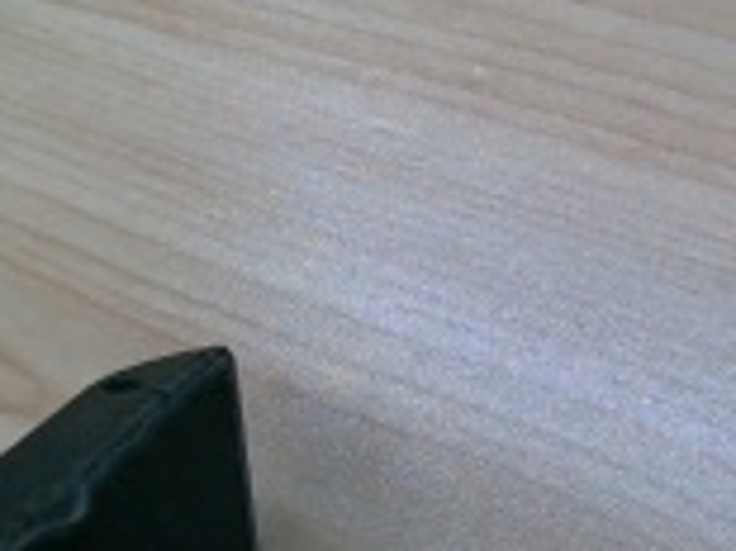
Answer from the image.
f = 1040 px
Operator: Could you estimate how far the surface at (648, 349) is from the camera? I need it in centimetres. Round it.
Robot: 11 centimetres.
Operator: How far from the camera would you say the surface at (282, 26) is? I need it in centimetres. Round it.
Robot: 14 centimetres.
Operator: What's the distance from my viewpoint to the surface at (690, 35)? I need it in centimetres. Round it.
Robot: 13 centimetres.
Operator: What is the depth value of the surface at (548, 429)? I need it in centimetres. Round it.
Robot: 10 centimetres.
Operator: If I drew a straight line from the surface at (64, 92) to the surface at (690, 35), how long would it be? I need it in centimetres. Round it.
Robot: 8 centimetres.
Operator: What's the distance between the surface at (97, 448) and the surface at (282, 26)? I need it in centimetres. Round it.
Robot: 8 centimetres.
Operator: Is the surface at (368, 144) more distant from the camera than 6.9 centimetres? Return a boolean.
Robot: True
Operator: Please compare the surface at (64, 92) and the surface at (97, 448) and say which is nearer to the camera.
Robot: The surface at (97, 448).
